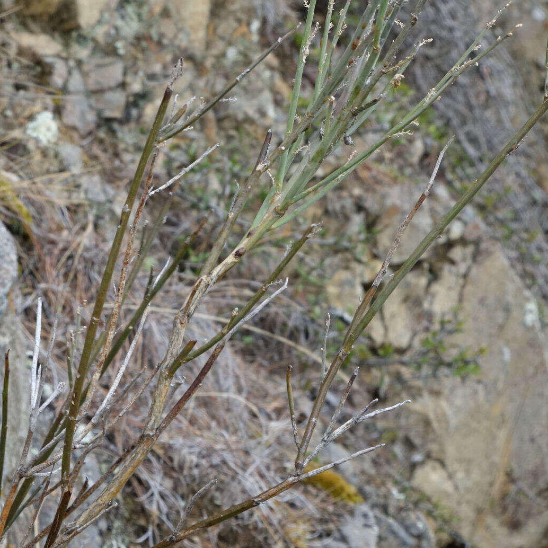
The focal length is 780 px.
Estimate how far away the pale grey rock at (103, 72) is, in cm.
314.3
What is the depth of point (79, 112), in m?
2.986
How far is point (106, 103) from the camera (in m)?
3.113
